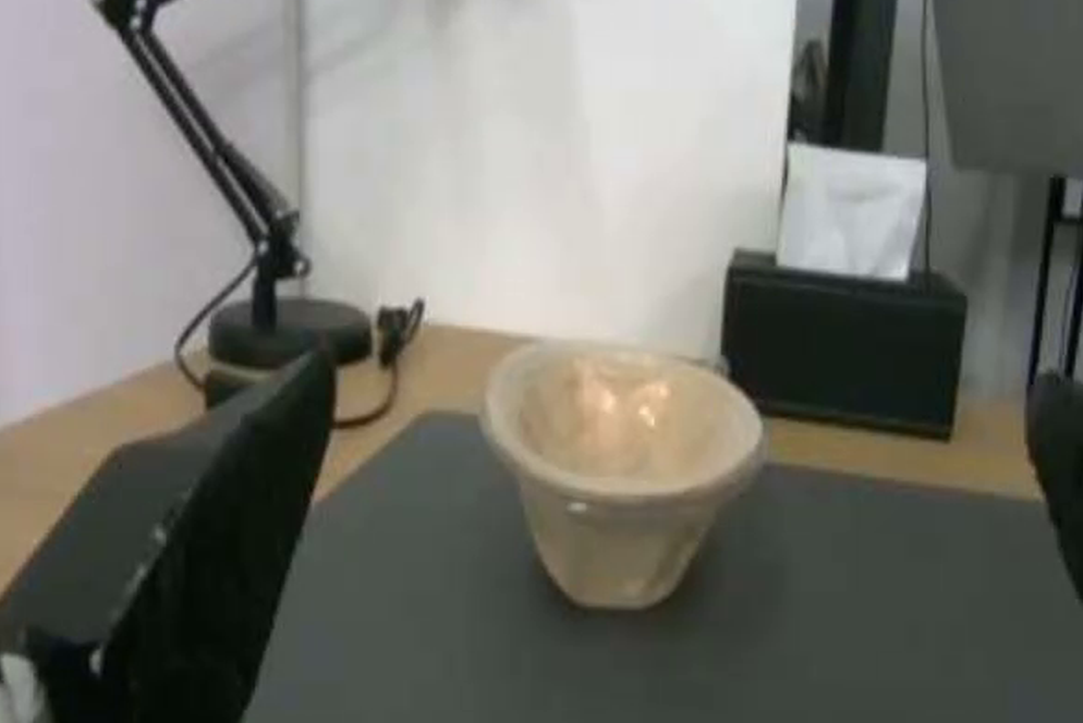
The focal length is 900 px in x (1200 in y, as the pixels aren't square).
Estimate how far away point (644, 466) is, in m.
0.551
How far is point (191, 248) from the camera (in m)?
1.004
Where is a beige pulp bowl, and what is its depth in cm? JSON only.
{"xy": [625, 442], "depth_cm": 56.2}
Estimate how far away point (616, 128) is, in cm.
92.4
